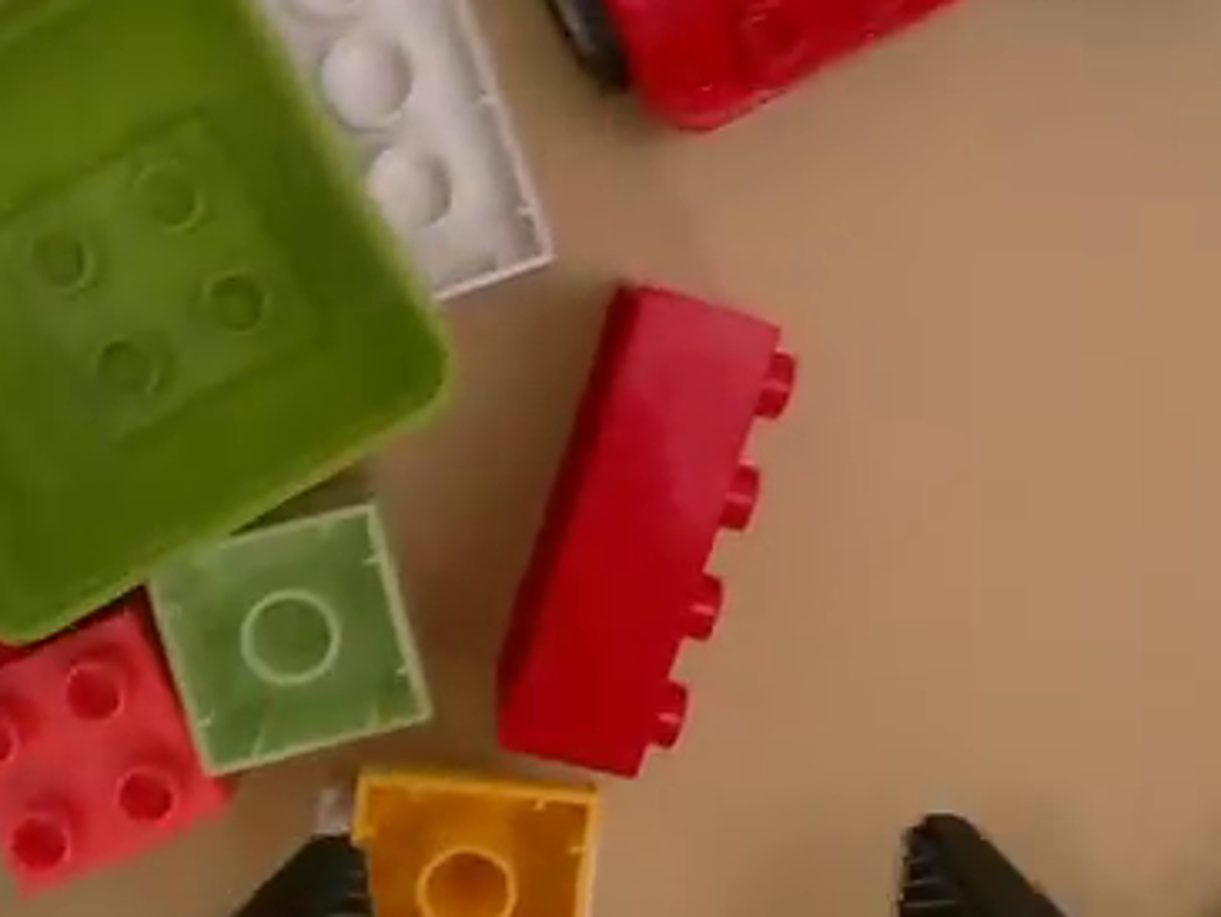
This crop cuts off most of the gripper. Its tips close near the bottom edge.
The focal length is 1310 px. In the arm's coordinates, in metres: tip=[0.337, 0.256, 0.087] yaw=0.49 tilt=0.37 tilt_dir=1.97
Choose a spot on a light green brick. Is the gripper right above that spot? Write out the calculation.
Light green brick: at (282, 620)
Where the gripper would land: (617, 628)
Offset right in the picture ~ -0.047 m
Offset up in the picture ~ -0.001 m
Picture right, in the arm's axes = (cos(yaw), sin(yaw)) = (cos(0.49), sin(0.49)) = (0.882, 0.471)
Picture up, in the arm's axes = (-sin(yaw), cos(yaw)) = (-0.471, 0.882)
Move = offset right * picture right + offset up * picture up = -0.047 * (0.882, 0.471) + (-0.001) * (-0.471, 0.882) = (-0.041, -0.023) m
Goal = tip + move = (0.337, 0.256) + (-0.041, -0.023) = (0.296, 0.233) m
Length of the move = sqrt((-0.041)**2 + (-0.023)**2) = 0.047 m
Lined up (within 0.02 m)? 0.047 >= 0.02, so no
